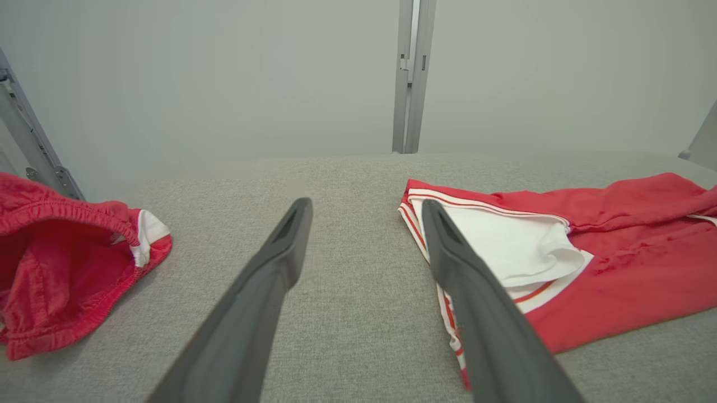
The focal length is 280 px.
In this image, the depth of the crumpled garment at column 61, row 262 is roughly 21 cm.
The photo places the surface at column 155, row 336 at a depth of 21 cm.
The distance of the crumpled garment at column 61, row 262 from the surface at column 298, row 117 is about 61 cm.
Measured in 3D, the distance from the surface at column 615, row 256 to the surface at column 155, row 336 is 40 cm.
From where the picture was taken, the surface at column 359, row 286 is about 24 cm away.
